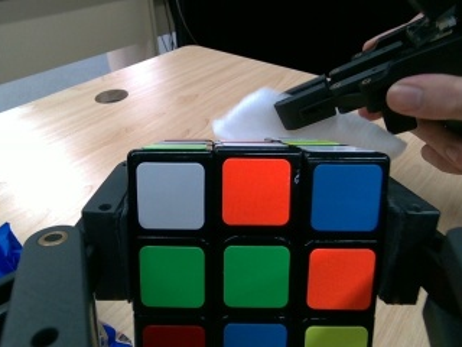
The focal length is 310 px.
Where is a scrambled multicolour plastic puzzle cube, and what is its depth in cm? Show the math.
Location: (256, 214)
Edges: (129, 243), (381, 243)
Apparent size = 381 - 129 = 252 px
True size ~ 5.7 cm
Distance from the camera = focal length * true size / apparent size = 310 * 5.7 / 252 = 7.0 cm
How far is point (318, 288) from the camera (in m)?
0.071
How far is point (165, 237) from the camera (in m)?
0.070
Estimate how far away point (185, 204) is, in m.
0.070
